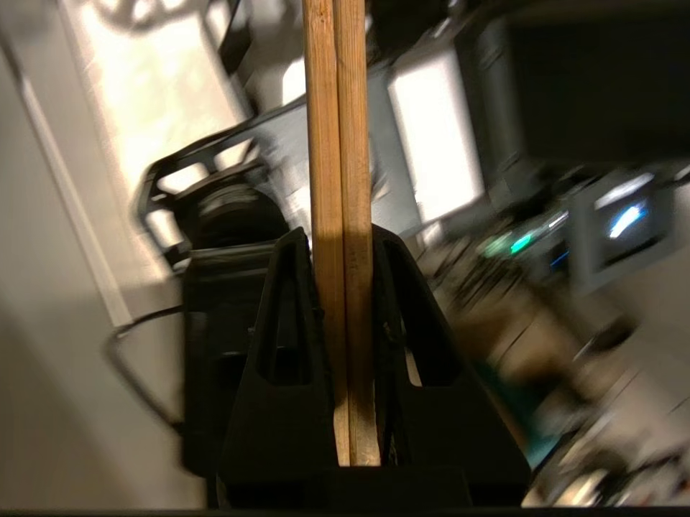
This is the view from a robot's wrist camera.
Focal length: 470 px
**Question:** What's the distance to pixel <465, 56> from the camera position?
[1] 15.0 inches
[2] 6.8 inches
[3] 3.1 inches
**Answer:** 1

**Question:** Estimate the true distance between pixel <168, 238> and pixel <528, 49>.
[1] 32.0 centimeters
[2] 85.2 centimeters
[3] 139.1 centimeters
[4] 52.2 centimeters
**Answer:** 1

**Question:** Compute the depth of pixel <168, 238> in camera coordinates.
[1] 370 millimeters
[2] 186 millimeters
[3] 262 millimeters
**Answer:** 1

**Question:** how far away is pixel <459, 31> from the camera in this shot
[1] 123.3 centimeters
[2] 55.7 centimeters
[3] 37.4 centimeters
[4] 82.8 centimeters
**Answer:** 3

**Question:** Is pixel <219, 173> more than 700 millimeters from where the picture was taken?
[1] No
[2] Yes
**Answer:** 1

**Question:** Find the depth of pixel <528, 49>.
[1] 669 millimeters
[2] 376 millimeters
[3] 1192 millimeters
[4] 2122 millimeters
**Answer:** 2

